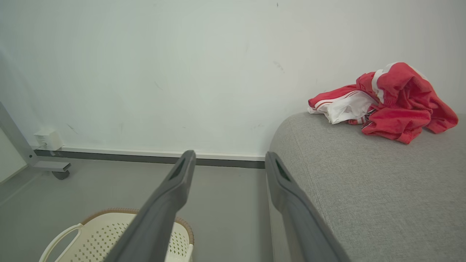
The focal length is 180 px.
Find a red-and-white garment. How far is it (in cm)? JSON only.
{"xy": [392, 103], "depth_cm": 29.3}
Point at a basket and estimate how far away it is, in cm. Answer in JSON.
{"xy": [101, 229], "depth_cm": 45.8}
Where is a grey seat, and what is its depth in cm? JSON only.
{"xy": [382, 186], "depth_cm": 23.5}
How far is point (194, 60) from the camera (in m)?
0.58
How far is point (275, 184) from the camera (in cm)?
8.5
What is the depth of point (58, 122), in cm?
79.1
